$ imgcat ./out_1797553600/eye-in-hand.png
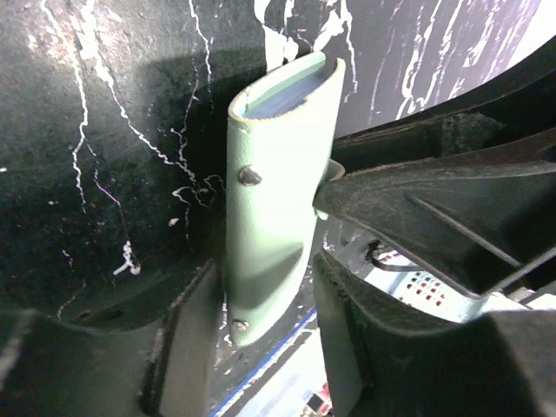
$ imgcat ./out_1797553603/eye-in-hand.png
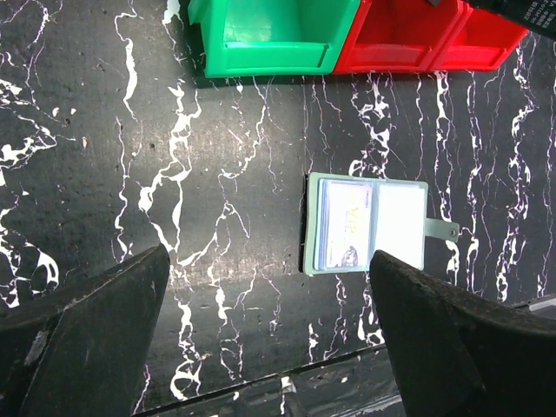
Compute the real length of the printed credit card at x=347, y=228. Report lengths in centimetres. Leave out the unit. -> 8.8
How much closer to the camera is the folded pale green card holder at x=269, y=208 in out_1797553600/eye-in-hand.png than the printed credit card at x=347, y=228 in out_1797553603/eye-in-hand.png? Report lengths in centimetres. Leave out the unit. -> 24.4
